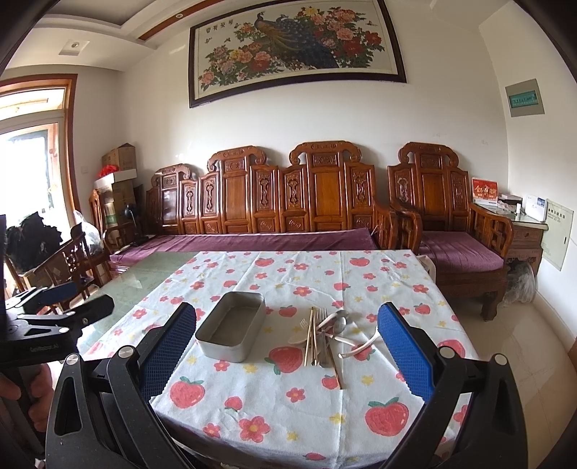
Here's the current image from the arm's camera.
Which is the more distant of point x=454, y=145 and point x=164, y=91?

Point x=164, y=91.

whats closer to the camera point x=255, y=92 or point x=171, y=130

Point x=255, y=92.

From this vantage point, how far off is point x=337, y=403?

31 centimetres.

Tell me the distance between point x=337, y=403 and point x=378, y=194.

150 centimetres.

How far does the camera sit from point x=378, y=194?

153 centimetres.

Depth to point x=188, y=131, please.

167 centimetres.

